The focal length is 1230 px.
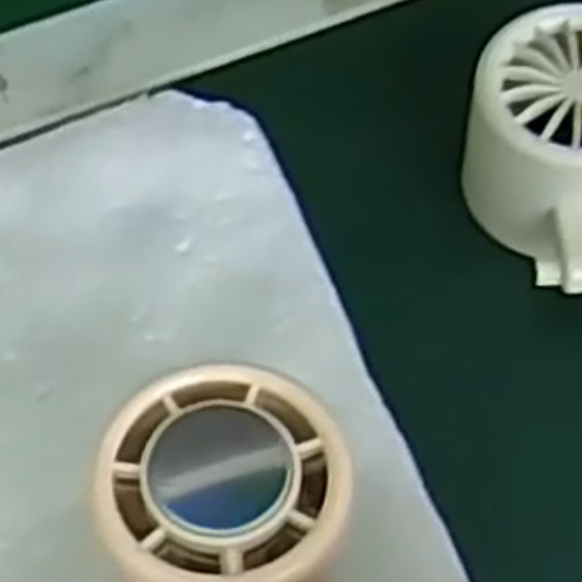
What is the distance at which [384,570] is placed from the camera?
29.0 centimetres

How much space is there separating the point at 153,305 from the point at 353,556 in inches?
3.62

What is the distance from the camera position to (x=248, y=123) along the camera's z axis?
363mm

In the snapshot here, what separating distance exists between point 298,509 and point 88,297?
4.43 inches

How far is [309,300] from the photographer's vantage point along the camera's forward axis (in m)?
0.336

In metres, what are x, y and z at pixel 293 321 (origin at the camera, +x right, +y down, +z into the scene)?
(0.001, 0.008, 0.332)

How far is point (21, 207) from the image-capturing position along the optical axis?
0.357 metres

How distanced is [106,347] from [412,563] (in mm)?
102

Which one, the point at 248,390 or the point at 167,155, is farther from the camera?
the point at 167,155

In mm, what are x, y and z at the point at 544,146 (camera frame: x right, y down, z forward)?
(66, -37, 319)

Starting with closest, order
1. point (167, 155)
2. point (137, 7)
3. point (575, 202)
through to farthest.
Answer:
point (575, 202)
point (167, 155)
point (137, 7)

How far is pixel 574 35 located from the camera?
333mm

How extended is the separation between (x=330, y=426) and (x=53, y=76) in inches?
7.17

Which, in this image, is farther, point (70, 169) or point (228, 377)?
point (70, 169)

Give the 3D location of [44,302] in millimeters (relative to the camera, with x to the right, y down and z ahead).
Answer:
(-68, 3, 341)

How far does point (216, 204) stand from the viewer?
0.351 meters

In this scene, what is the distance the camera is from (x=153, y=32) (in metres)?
0.398

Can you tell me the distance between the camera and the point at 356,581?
0.288 m

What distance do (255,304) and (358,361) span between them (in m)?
0.033

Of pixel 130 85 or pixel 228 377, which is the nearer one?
pixel 228 377

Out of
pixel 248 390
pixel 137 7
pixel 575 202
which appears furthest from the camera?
pixel 137 7

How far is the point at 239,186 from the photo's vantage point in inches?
13.89
